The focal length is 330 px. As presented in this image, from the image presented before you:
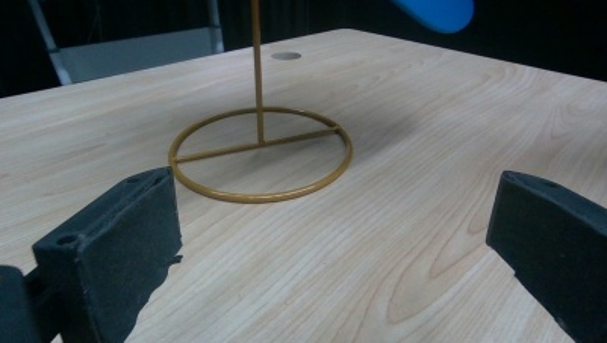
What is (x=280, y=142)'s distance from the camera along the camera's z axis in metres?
0.30

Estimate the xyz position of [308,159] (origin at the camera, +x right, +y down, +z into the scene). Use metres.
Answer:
(0.004, -0.010, 0.280)

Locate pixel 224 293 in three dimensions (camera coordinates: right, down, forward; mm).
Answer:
(-41, 64, 170)

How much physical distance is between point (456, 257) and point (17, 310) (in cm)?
19.7

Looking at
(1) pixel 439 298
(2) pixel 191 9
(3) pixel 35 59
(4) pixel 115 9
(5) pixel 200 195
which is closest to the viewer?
(1) pixel 439 298

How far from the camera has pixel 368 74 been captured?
46.7 cm

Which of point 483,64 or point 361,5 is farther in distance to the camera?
point 361,5

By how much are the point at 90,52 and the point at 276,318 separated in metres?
1.70

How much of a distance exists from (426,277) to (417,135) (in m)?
0.17

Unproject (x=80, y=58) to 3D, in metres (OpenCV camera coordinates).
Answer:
(-0.980, -0.500, 1.434)

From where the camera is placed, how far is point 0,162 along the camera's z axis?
0.27m

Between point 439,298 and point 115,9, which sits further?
point 115,9

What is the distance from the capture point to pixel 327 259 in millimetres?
190

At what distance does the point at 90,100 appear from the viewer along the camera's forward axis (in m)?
0.38

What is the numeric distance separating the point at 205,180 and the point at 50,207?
105mm

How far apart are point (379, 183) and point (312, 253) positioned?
3.46 inches

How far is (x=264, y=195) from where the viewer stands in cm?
23.1

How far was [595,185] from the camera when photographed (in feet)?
0.83

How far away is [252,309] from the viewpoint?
16.3 cm

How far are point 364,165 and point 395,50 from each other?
39.0 cm

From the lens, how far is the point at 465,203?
0.23 meters

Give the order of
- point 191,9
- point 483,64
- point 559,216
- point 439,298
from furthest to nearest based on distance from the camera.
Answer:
point 191,9 → point 483,64 → point 439,298 → point 559,216

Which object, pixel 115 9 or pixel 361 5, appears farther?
pixel 115 9
